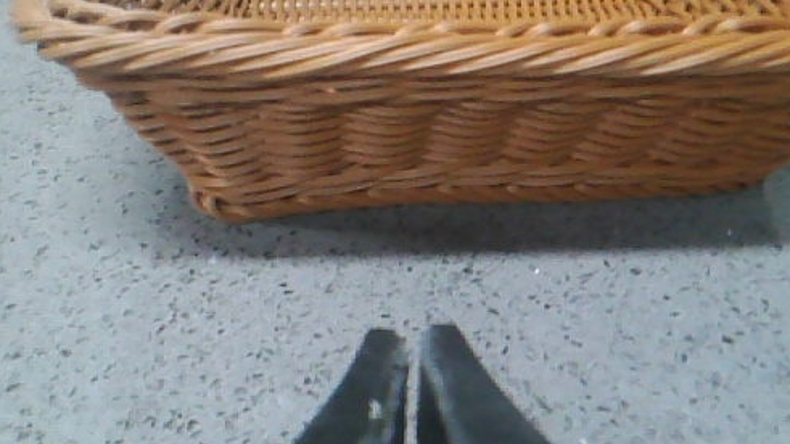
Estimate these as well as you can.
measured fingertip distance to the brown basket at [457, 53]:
87 millimetres
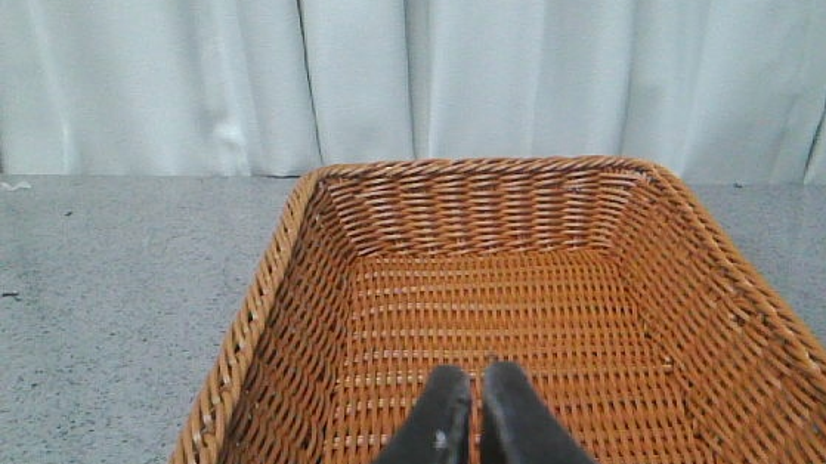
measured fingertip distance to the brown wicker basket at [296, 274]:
280 millimetres
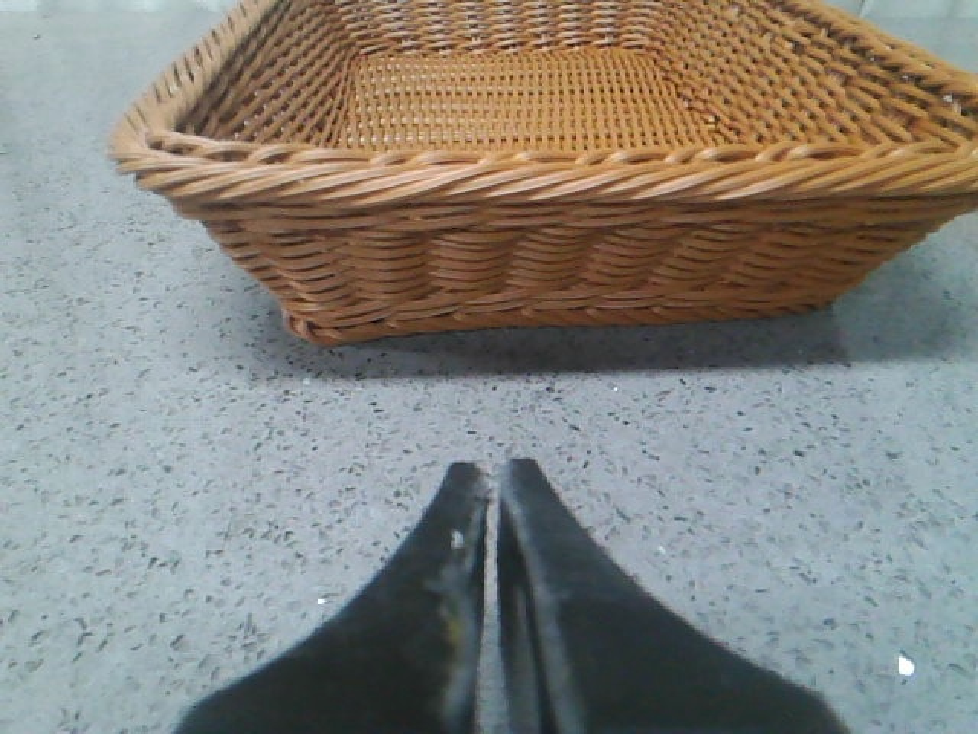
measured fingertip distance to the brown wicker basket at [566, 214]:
93 millimetres
